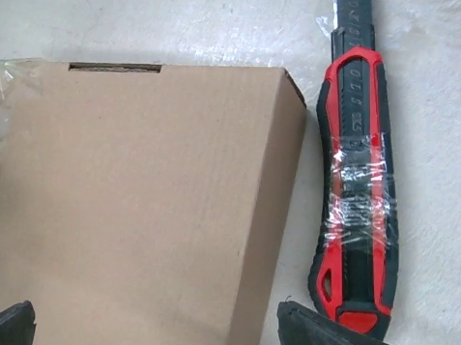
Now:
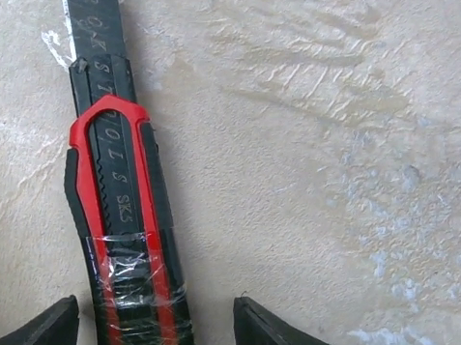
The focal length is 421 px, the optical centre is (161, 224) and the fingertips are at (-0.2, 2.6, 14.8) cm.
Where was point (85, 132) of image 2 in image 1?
[336, 71]
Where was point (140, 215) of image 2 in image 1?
[368, 125]
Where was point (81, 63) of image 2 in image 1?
[340, 29]
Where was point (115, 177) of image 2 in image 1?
[353, 100]
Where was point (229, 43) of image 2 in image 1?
[458, 11]
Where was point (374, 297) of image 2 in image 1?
out of view
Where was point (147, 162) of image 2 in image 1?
[378, 90]
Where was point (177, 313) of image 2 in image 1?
[386, 192]
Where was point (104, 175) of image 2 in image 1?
[345, 99]
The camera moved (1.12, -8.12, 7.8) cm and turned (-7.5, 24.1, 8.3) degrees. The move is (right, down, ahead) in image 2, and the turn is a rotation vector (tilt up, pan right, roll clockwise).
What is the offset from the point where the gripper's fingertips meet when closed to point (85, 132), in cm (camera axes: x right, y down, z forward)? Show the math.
In image 1: (336, 71)
Lens distortion: small
Without the rotation = (336, 71) rotated by (7.5, -24.1, -8.3) degrees = (127, 7)
Disparity in y = 7 - 132 = -125 px
Pixels from centre = 7 - 224 = -217 px
Depth = (focal length × move down - pixels from centre × move ahead) / disparity = (421 × (-8.12) - (-217) × 7.8) / (-125) = (-3418.52 - (-1692.6)) / (-125) = -1725.92 / (-125) = 13.8 cm
Right of the camera = (x - centre x) × depth / focal length = (85 - 161) × 13.8 / 421 = -2.5 cm
Down from the camera = (y - centre y) × depth / focal length = (132 - 224) × 13.8 / 421 = -3.0 cm
From the fingertips = (right, down, depth) - fingertips = (-2.5, -3.0, 13.8) - (-0.2, 2.6, 14.8) = (-2.3, -5.6, -1.0) cm
Is that point where the fingertips would close? no
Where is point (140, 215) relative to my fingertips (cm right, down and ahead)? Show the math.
In image 1: (368, 125)
Lens distortion: small
Without the rotation = (368, 125) rotated by (7.5, -24.1, -8.3) degrees = (162, 62)
Disparity in y = 62 - 215 = -153 px
Pixels from centre = 62 - 224 = -162 px
Depth = (focal length × move down - pixels from centre × move ahead) / disparity = (421 × (-8.12) - (-162) × 7.8) / (-153) = (-3418.52 - (-1263.6)) / (-153) = -2154.92 / (-153) = 14.1 cm
Right of the camera = (x - centre x) × depth / focal length = (140 - 161) × 14.1 / 421 = -0.7 cm
Down from the camera = (y - centre y) × depth / focal length = (215 - 224) × 14.1 / 421 = -0.3 cm
From the fingertips = (right, down, depth) - fingertips = (-0.7, -0.3, 14.1) - (-0.2, 2.6, 14.8) = (-0.5, -2.9, -0.7) cm
Is that point where the fingertips would close? no
